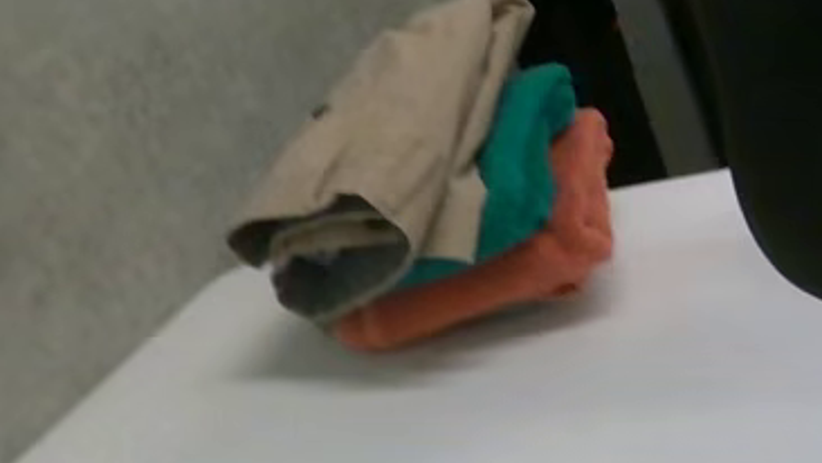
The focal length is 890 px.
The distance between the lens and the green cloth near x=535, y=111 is 58.6 centimeters.
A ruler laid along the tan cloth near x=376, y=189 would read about 27.1 centimeters.
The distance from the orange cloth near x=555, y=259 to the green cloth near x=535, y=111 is 9.9 centimeters.
